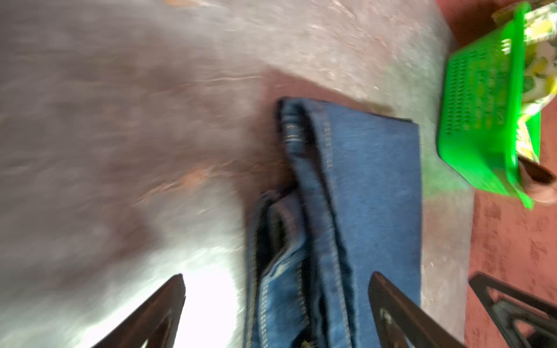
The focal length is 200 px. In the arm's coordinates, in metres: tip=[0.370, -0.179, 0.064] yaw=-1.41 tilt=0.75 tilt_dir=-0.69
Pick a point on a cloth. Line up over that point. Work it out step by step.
Cloth: pixel (333, 230)
Going straight down, the gripper lands at: (230, 249)
Error right in the image: about 0.046 m
Error up in the image: about 0.018 m
Image right, in the arm's axes = (cos(yaw), sin(yaw)) = (cos(-1.41), sin(-1.41)) = (0.160, -0.987)
Image up, in the arm's axes = (-sin(yaw), cos(yaw)) = (0.987, 0.160)
Move = error right * image right + error up * image up = 0.046 * (0.160, -0.987) + 0.018 * (0.987, 0.160) = (0.025, -0.043) m
New position = tip + move = (0.370, -0.179) + (0.025, -0.043) = (0.395, -0.222) m
Length of the move = sqrt(0.025^2 + (-0.043)^2) = 0.050 m
Already lined up (within 0.02 m)? 0.050 >= 0.02, so no
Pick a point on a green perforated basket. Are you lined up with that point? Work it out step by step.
Green perforated basket: pixel (482, 98)
Going straight down, the gripper lands at: (230, 249)
Error right in the image: about 0.388 m
Error up in the image: about 0.160 m
Image right, in the arm's axes = (cos(yaw), sin(yaw)) = (cos(-1.41), sin(-1.41)) = (0.160, -0.987)
Image up, in the arm's axes = (-sin(yaw), cos(yaw)) = (0.987, 0.160)
Move = error right * image right + error up * image up = 0.388 * (0.160, -0.987) + 0.160 * (0.987, 0.160) = (0.220, -0.357) m
New position = tip + move = (0.370, -0.179) + (0.220, -0.357) = (0.590, -0.536) m
Length of the move = sqrt(0.220^2 + (-0.357)^2) = 0.419 m
Lined up (within 0.02 m)? 0.419 >= 0.02, so no
